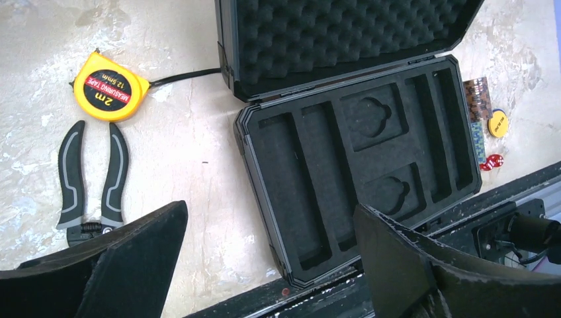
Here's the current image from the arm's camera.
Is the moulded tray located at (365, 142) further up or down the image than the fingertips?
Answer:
up
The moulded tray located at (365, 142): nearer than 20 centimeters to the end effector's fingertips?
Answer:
no
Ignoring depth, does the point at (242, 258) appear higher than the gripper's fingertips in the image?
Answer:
no
